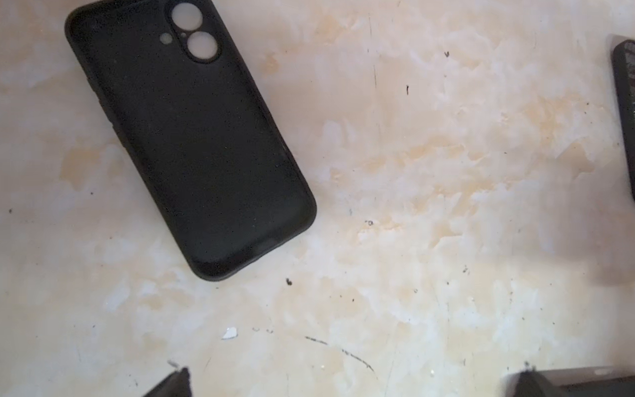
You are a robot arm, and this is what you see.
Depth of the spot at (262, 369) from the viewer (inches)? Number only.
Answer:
7.4
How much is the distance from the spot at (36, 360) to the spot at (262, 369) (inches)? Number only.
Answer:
4.0
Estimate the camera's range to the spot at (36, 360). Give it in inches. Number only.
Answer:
6.7
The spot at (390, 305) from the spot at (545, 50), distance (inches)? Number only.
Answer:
9.7
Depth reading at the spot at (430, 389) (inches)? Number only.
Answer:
8.2
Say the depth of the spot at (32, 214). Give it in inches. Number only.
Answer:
7.0
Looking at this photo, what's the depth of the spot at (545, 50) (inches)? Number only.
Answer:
10.9
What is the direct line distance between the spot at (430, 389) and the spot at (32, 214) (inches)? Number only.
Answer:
9.3
